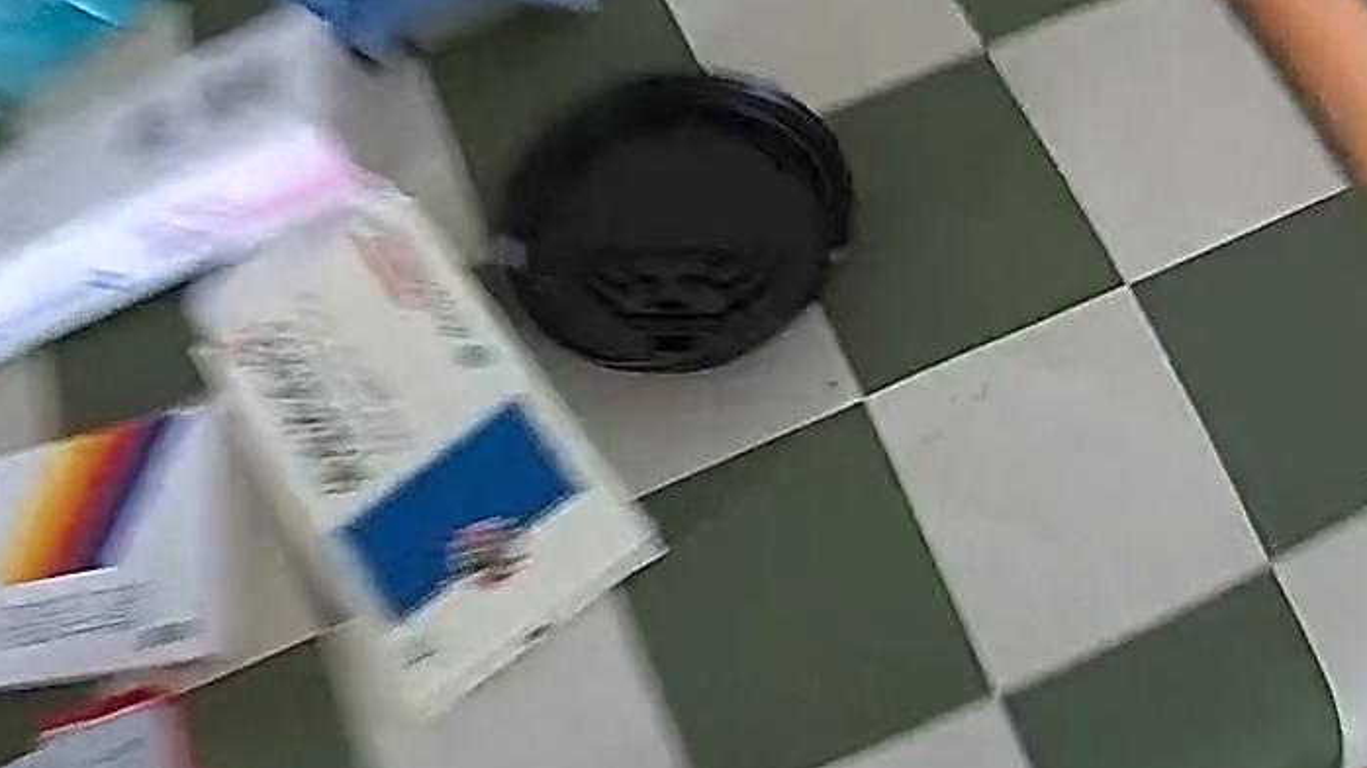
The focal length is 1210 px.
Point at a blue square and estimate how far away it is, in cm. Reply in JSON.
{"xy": [455, 526], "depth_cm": 29.9}
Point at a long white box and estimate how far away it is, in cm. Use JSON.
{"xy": [77, 255], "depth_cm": 32.5}
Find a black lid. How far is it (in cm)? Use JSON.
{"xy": [674, 245], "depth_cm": 31.6}
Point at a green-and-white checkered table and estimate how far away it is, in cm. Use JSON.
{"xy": [997, 510], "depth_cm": 28.7}
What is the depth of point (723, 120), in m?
0.325
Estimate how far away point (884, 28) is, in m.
0.329
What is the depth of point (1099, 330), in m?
0.294
